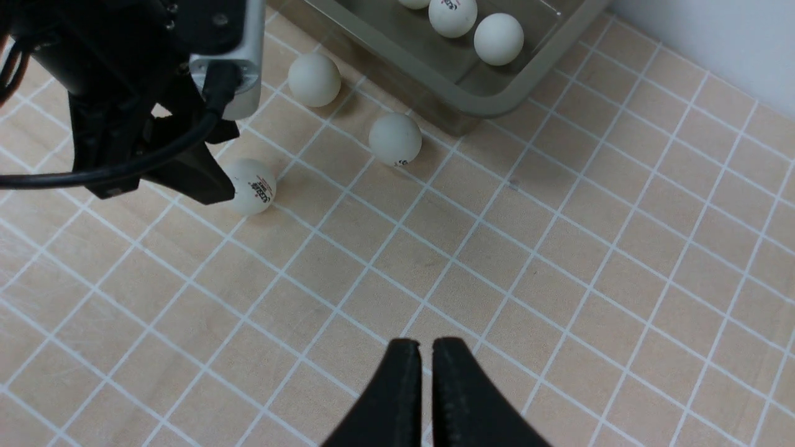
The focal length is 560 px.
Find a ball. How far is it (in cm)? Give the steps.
Location: (313, 75)
Edge pixels: (304, 54), (324, 105)
Span in pixels = sqrt((324 - 304)^2 + (105 - 54)^2) = 55 px
Physical span ≈ 3.9 cm
Distance from the camera = focal length * physical span / span in pixels = 560 * 3.9 / 55 = 39.7 cm
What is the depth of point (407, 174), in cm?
43.6
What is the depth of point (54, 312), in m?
0.375
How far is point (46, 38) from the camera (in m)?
0.225
